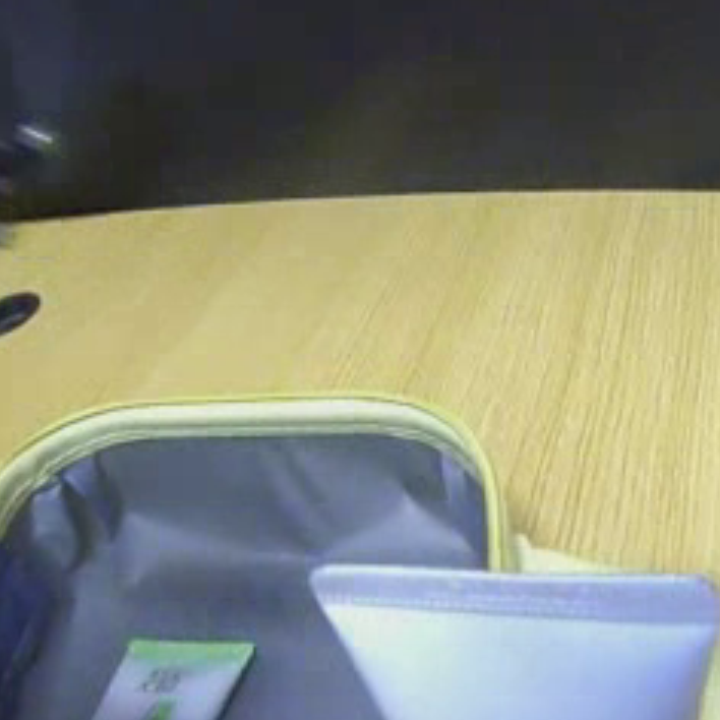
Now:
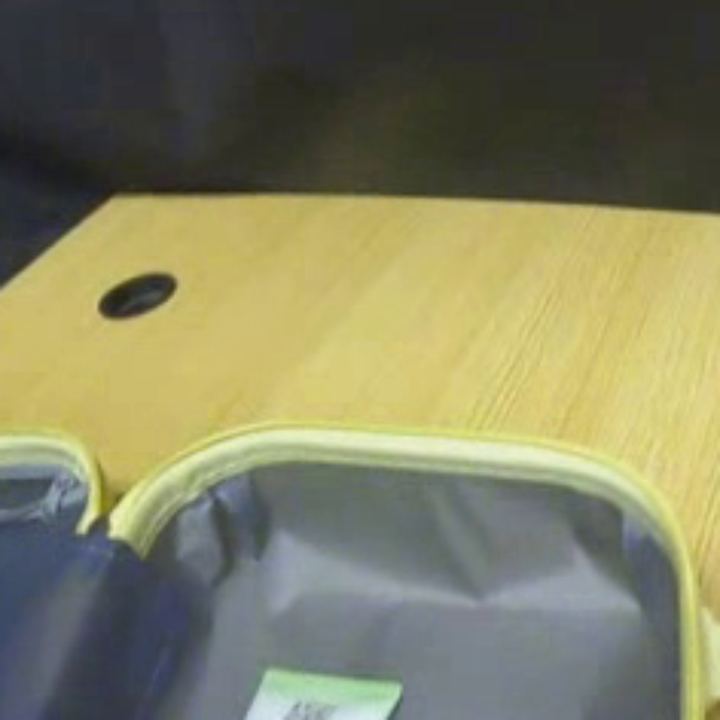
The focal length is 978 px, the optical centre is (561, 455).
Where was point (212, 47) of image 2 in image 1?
[58, 67]
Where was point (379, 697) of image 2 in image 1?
[231, 656]
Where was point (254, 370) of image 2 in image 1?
[112, 372]
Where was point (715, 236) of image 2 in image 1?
[548, 211]
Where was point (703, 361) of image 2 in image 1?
[537, 326]
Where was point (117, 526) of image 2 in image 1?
out of view
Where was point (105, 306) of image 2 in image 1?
out of view
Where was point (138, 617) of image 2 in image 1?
out of view
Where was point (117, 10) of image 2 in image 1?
out of view
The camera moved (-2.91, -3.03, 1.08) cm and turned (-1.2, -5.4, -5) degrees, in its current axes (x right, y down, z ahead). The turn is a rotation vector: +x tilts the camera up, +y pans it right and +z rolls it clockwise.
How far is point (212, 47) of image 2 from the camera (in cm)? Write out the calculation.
Match in image 1: (58, 67)
Lens distortion: too large to triangulate
Estimated depth ≈ 51.9 cm
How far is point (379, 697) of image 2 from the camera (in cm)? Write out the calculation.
Match in image 1: (231, 656)
Lens distortion: too large to triangulate
Estimated depth ≈ 32.5 cm
